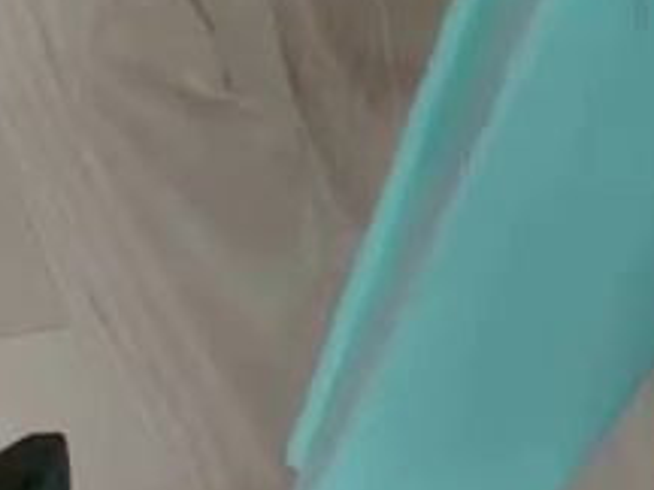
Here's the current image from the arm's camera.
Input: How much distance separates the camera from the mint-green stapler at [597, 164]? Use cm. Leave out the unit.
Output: 9.5
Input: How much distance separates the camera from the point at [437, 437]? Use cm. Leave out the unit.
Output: 12.0
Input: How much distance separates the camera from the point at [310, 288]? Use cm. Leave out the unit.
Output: 15.8
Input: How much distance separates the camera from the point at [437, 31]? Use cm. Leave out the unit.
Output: 13.8
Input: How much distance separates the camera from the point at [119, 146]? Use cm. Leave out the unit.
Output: 14.9
